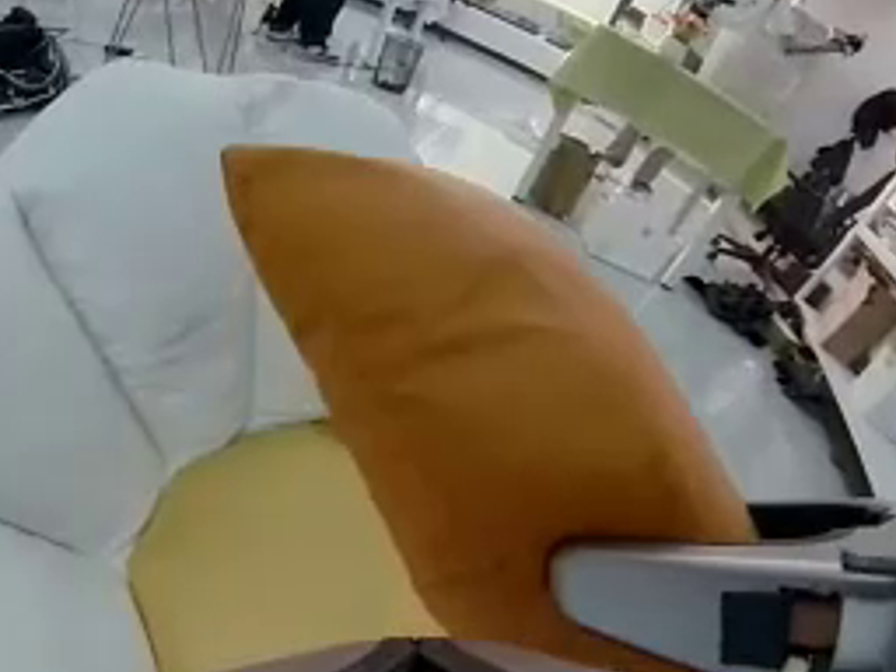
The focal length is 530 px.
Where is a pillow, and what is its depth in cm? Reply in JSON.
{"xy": [505, 418], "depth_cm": 17.5}
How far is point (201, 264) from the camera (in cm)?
47.8
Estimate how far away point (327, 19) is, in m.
2.698
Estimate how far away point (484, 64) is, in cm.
446.0
